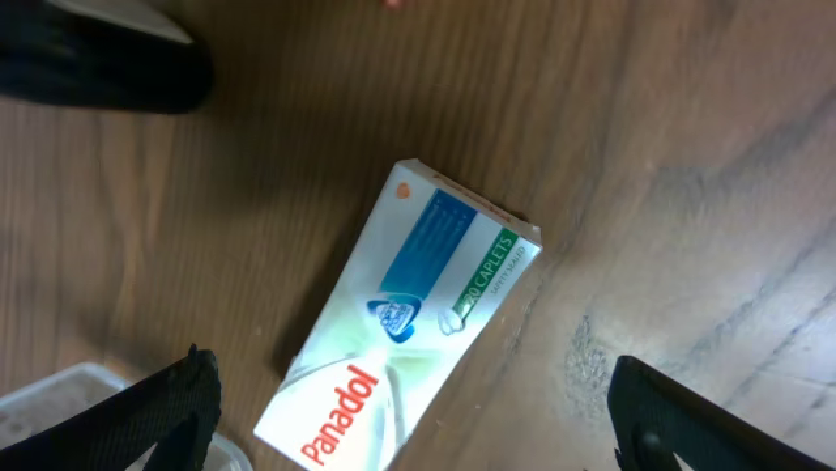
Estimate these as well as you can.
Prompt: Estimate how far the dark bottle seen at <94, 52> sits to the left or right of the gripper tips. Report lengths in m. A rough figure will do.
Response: left: 0.09 m

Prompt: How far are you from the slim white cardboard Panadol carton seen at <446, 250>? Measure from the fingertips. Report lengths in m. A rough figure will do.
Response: 0.05 m

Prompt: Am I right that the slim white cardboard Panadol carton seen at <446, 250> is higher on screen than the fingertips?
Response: yes

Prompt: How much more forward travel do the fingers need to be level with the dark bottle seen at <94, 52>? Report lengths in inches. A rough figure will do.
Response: 2 in

